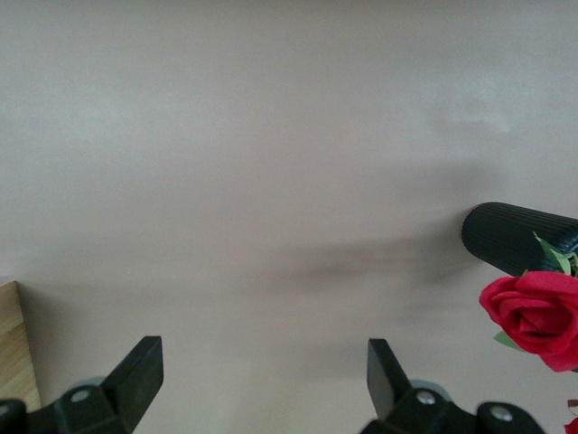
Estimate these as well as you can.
The red rose near (532,311) appears at a camera distance of 23.1 cm.
For the surface at (317,235) versus the surface at (370,360), the deeper object is the surface at (317,235).
From the viewpoint of this photo, the surface at (377,215) is 57.2 cm away.
The surface at (33,50) has a depth from the camera of 52.5 cm.
Along the camera's viewing axis, the surface at (212,202) is 56.7 cm out.
